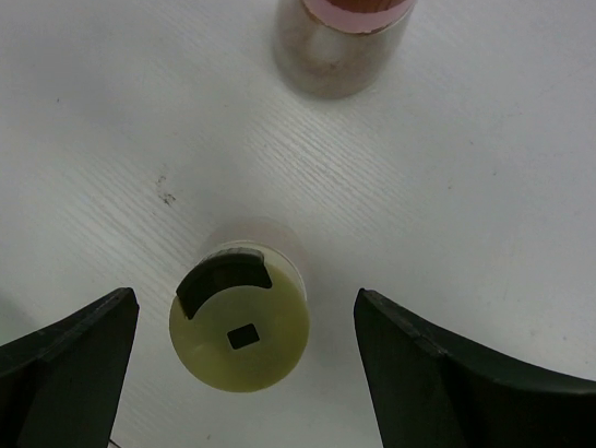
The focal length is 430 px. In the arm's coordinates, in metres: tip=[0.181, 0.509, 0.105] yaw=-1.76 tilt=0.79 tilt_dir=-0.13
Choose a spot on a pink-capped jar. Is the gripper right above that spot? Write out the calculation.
Pink-capped jar: at (340, 25)
Going straight down, the gripper lands at: (242, 297)
Offset right in the picture ≈ 0.034 m
Offset up in the picture ≈ 0.096 m
Picture right, in the arm's axes = (cos(yaw), sin(yaw)) = (cos(-1.76), sin(-1.76)) = (-0.188, -0.982)
Picture up, in the arm's axes = (-sin(yaw), cos(yaw)) = (0.982, -0.188)
Move = offset right × picture right + offset up × picture up = 0.034 × (-0.188, -0.982) + 0.096 × (0.982, -0.188) = (0.088, -0.051) m
Goal = tip + move = (0.181, 0.509) + (0.088, -0.051) = (0.269, 0.458) m
Length of the move = √(0.088² + (-0.051)²) = 0.102 m
Lined up (within 0.02 m)? 0.102 ≥ 0.02, so no
